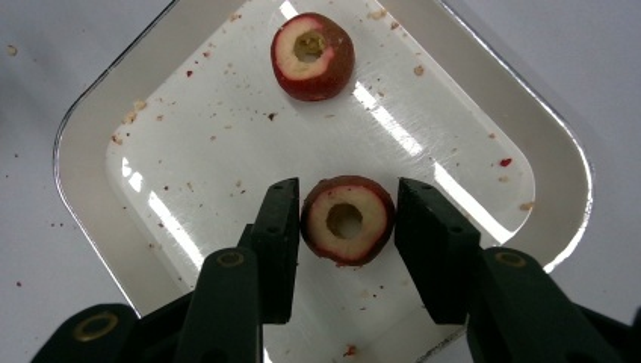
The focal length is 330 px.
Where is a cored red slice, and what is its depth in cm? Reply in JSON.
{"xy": [348, 220], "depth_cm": 8.8}
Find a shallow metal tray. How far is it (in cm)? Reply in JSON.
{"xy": [91, 142], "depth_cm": 13.7}
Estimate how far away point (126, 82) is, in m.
0.13
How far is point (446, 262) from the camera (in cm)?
6.8
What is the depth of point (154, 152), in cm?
13.9
